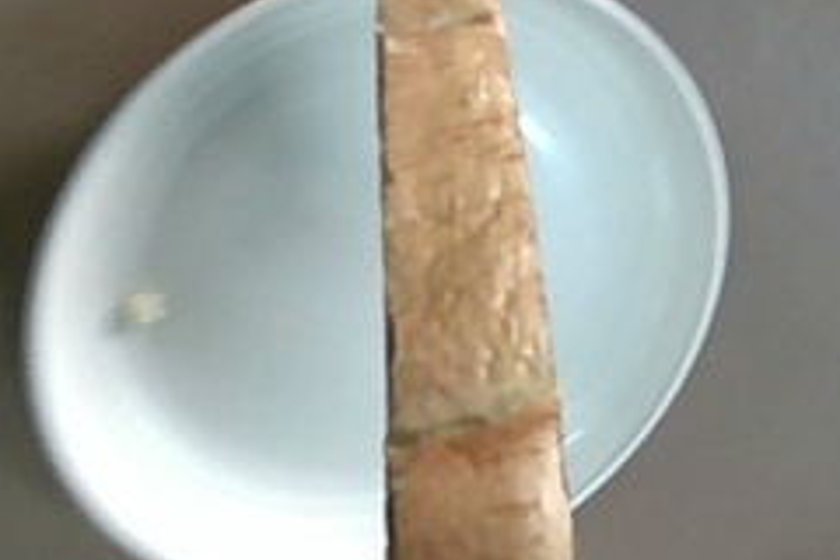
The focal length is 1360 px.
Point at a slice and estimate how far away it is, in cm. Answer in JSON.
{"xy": [474, 334], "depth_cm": 14.3}
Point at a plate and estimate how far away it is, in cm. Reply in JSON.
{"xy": [225, 334], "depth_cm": 37.6}
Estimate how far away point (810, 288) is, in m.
0.479
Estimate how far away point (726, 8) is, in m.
0.410
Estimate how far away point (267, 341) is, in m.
0.384
